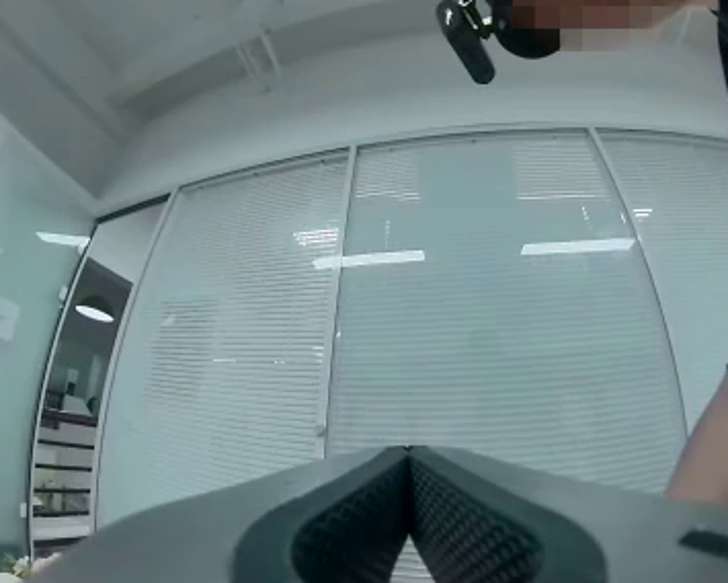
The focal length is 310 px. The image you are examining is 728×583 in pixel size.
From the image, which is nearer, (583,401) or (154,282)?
(583,401)

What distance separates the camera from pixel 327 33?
5.423 ft

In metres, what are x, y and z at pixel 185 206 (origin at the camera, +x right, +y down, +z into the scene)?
(-0.970, -0.455, 1.549)

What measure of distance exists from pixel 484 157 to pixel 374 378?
95.0cm

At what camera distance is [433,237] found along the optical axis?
1.05 m

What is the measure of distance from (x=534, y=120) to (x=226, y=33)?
73.22 inches

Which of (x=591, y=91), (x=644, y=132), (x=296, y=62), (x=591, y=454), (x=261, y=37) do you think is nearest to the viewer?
(x=591, y=454)

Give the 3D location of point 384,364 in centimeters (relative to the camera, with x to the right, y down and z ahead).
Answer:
(6.0, 22.3, 92.6)

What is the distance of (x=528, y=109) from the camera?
1.15 metres

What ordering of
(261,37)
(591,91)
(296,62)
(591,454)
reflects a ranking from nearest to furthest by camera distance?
(591,454) < (591,91) < (261,37) < (296,62)

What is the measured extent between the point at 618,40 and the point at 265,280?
246.7cm

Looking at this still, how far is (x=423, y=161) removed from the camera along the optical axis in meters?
1.20

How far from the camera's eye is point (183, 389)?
3.615 feet

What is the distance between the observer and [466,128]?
1175 millimetres

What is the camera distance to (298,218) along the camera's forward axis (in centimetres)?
126.6

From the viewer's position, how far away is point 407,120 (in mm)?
1300

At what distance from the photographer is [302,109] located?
61.19 inches

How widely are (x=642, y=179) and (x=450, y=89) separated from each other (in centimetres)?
97.5

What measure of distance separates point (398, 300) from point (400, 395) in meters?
0.30

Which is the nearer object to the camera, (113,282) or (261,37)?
(261,37)

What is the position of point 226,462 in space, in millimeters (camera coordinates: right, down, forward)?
(-472, 573, 937)

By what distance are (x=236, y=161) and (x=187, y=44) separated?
1031 mm

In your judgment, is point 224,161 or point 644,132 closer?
point 644,132
